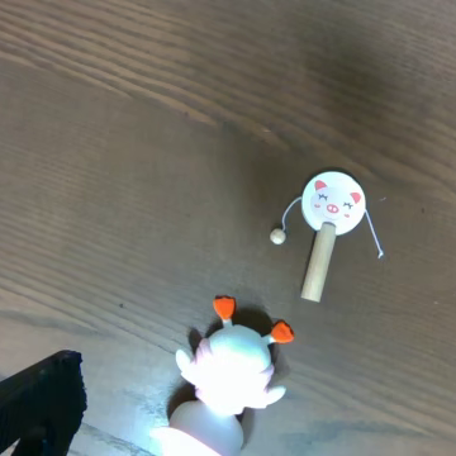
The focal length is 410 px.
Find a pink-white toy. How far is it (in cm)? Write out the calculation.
Location: (229, 366)
Edges: (181, 371), (276, 400)
Size in the image = sqrt((276 - 181)^2 + (400 - 371)^2) = 99 px
True size: about 6.8 cm
Distance = focal length * true size / size in the image = 410 * 6.8 / 99 = 28.2 cm
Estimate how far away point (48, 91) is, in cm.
33.1
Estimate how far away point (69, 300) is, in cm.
31.1
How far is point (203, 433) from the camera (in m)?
0.256
